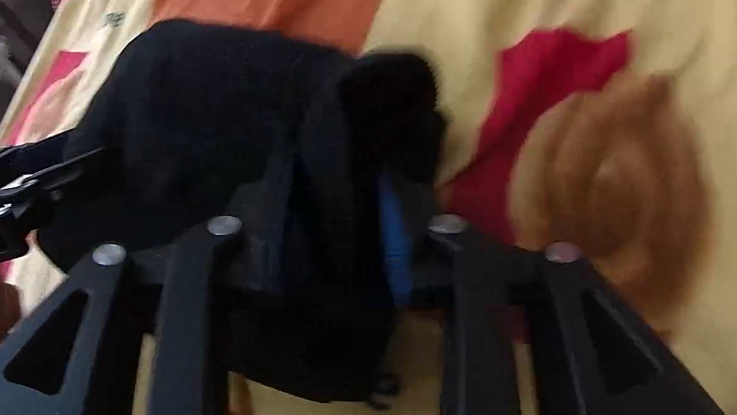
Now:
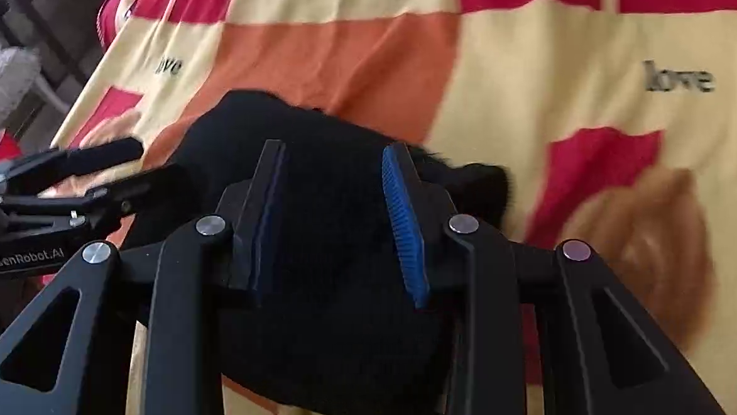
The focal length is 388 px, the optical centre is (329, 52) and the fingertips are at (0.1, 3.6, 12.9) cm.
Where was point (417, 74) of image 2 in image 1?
out of view
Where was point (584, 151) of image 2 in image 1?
[539, 56]
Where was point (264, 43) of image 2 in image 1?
out of view
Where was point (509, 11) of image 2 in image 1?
out of view
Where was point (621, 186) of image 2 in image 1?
[587, 92]
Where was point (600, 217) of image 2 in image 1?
[566, 128]
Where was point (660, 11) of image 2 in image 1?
out of view
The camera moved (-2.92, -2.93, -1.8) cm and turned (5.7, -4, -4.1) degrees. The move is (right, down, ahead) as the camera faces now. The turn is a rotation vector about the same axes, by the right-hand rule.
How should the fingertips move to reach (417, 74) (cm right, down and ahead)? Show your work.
In image 1: out of view, so can't triangulate
Estimated depth ≈ 27.3 cm
Right of the camera = (x − centre x) × depth ÷ focal length = (417 − 329) × 27.3 ÷ 388 = 6.2 cm
Down from the camera = (y − centre y) × depth ÷ focal length = (74 − 52) × 27.3 ÷ 388 = 1.5 cm
Offset = (right, down, depth) − fingertips = (6.2, 1.5, 27.3) − (0.1, 3.6, 12.9) = (6.1, -2.1, 14.4) cm
Between the fingers? no
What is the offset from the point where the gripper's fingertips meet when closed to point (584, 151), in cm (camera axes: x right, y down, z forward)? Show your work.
In image 1: (539, 56)
Lens distortion: too large to triangulate
Estimated depth ≈ 16.9 cm
Right of the camera ≈ 13.5 cm
Down from the camera ≈ 5.3 cm
Offset = (right, down, depth) − fingertips = (13.5, 5.3, 16.9) − (0.1, 3.6, 12.9) = (13.4, 1.7, 4.0) cm
Between the fingers? no
